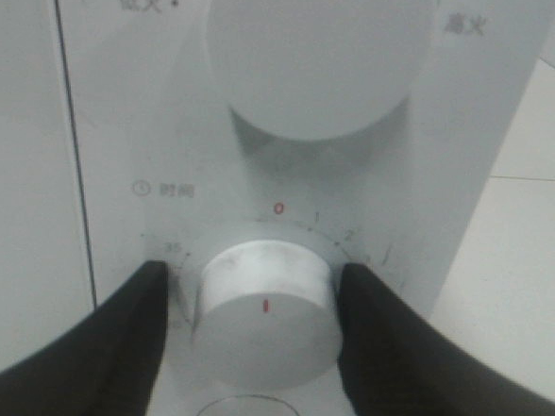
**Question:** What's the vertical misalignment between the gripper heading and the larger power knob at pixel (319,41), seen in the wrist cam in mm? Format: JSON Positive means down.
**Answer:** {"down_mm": -65}

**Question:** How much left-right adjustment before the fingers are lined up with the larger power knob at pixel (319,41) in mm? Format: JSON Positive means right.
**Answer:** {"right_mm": 10}

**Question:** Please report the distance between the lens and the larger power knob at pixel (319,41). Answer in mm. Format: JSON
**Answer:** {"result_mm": 75}

